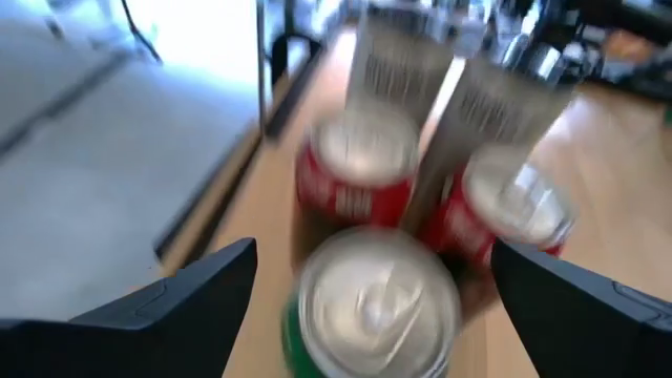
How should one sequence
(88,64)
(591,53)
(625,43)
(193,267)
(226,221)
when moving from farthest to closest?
(88,64) → (625,43) → (591,53) → (226,221) → (193,267)

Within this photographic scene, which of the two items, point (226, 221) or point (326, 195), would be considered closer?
point (326, 195)

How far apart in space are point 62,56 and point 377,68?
224.3 centimetres

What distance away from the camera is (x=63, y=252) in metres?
1.104

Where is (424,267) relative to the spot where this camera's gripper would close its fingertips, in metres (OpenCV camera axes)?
(0.022, 0.008, 0.016)

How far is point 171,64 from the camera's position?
1837mm

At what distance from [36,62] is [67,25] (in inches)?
15.65

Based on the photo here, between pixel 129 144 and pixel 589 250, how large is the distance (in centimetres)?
160.3

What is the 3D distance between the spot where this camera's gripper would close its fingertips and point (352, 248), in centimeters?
1.7

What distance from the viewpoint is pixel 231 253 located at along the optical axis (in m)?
0.091

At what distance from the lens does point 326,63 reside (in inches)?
20.10

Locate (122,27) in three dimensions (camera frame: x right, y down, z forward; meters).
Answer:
(-1.288, -0.980, 1.998)

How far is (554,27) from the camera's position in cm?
56.5

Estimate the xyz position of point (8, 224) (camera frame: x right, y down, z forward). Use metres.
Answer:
(-1.115, 0.106, 1.137)

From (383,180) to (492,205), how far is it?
0.050 meters

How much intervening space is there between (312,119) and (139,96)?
1.579 m

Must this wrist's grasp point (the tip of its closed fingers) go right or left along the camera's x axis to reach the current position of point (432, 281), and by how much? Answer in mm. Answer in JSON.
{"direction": "right", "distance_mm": 23}

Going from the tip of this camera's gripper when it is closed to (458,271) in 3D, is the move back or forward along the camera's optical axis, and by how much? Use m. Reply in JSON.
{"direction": "forward", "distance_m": 0.057}

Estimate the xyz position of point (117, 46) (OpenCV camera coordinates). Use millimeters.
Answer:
(-1234, -812, 1870)

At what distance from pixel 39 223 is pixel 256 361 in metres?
1.359

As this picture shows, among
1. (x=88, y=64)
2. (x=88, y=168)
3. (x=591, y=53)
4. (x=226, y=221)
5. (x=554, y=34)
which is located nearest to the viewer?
(x=226, y=221)

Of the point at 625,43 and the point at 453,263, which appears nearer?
the point at 453,263

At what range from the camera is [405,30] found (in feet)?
0.559

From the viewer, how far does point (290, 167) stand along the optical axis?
31.2 cm

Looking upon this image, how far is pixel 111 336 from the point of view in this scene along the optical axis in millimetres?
49

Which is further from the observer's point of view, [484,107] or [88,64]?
[88,64]

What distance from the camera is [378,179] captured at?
0.152 meters
